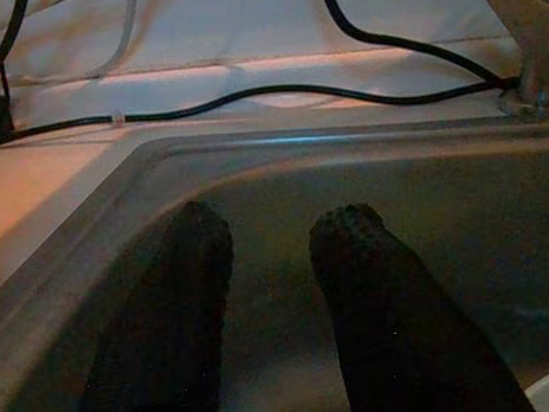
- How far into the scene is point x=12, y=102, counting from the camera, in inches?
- 14.5 in.
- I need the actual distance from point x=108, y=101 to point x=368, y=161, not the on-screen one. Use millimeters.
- 215 mm.
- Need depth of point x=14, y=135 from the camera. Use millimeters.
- 360 mm.
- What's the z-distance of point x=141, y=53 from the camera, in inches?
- 14.3 in.
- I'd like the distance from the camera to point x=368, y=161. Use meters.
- 0.284 m.
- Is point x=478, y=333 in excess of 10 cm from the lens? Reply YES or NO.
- NO.
